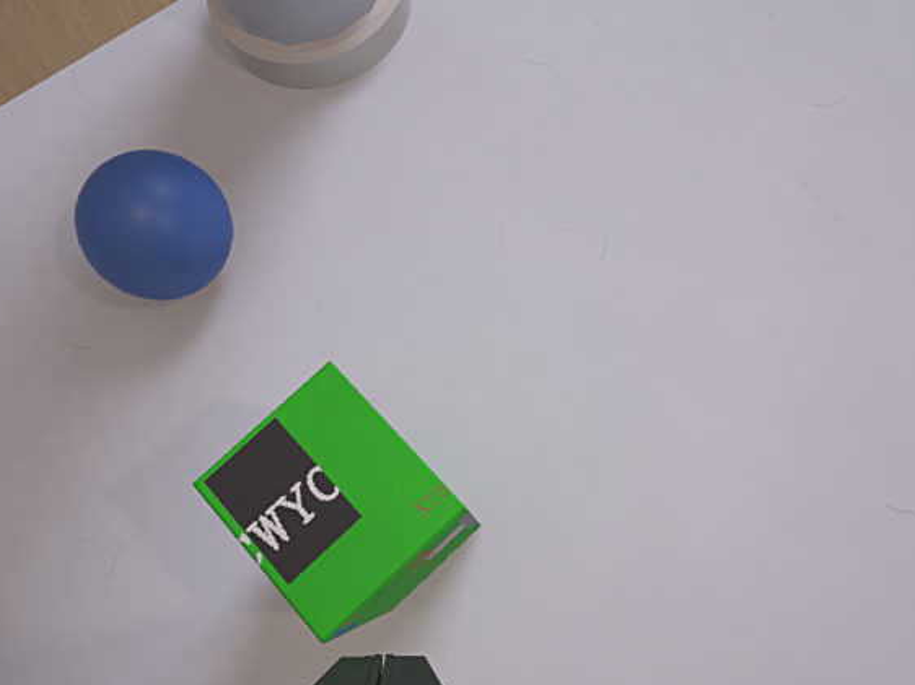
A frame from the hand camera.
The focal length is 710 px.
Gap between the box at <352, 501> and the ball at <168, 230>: 9 cm
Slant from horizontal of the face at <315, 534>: 0°
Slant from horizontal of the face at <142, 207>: 22°
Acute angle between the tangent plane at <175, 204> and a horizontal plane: 39°
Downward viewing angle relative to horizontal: 73°
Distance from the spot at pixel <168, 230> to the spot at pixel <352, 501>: 14 cm
